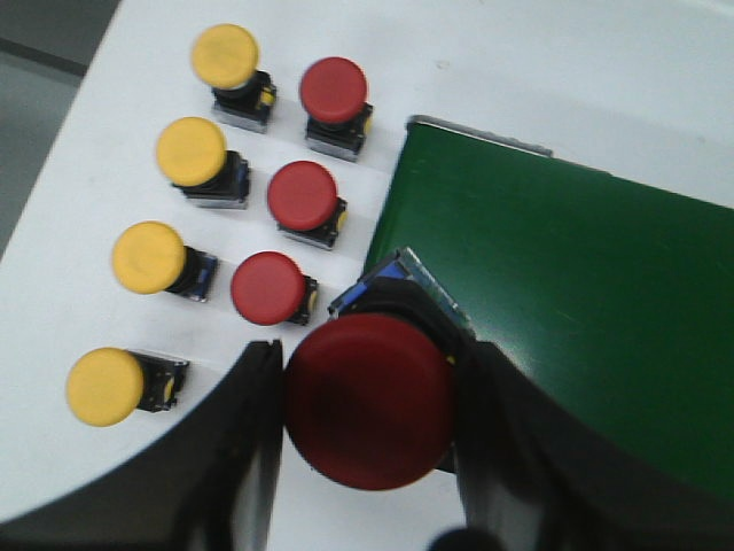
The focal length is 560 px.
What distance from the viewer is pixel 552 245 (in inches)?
11.70

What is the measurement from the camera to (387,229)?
11.82 inches

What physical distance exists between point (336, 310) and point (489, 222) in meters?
0.163

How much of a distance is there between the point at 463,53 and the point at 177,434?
362 millimetres

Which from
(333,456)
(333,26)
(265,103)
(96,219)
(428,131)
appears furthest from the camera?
(333,26)

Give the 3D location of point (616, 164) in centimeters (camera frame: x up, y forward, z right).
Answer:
(5.6, 37.5, 16.5)

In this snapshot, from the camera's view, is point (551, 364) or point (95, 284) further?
point (95, 284)

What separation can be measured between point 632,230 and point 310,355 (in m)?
0.237

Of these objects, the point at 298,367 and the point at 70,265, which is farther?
the point at 70,265

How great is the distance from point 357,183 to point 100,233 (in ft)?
0.562

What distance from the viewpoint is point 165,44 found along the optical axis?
394 mm

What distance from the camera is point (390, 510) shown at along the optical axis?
1.119 feet

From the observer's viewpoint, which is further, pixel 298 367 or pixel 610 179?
pixel 610 179

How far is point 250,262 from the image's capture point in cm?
29.1

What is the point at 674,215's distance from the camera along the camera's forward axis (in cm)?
29.9

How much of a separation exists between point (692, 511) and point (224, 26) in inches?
12.47

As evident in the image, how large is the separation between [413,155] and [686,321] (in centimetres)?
16.4

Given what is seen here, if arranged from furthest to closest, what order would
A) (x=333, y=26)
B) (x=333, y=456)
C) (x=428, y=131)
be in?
(x=333, y=26) → (x=428, y=131) → (x=333, y=456)

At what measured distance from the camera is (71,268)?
0.367 m

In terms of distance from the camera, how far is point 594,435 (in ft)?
0.270

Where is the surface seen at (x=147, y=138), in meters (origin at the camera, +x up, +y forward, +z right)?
(0.075, 0.381, -0.149)

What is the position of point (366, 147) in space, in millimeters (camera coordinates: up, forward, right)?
(69, 379, -1)

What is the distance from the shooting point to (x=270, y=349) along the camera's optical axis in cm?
11.6
